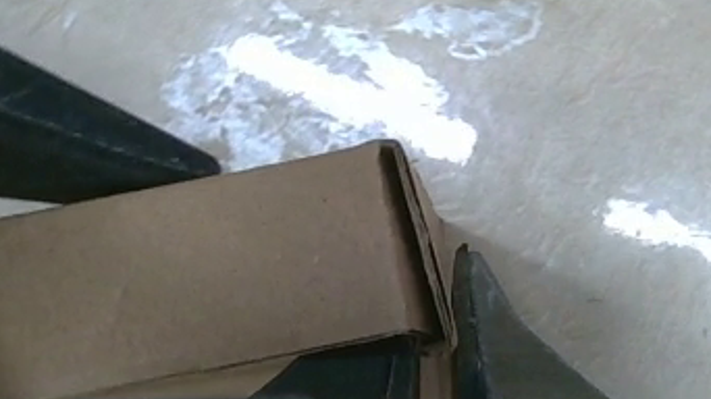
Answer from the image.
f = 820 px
Q: How far is the paper box at (96, 271) displaced sideways from the gripper fingers? No need to be exact. Write numbers in words.
A: Four centimetres to the left
